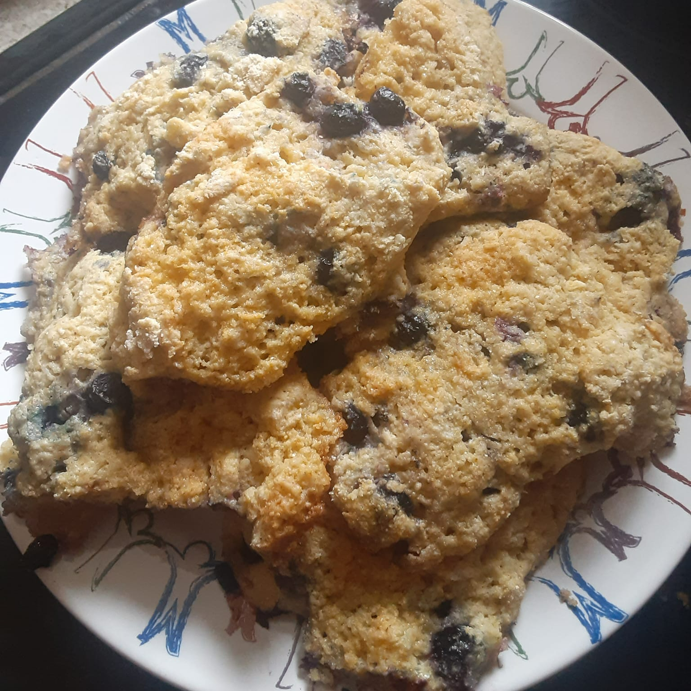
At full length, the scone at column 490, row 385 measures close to 130mm.
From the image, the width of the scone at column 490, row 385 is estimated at 92mm.
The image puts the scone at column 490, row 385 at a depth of 296mm.
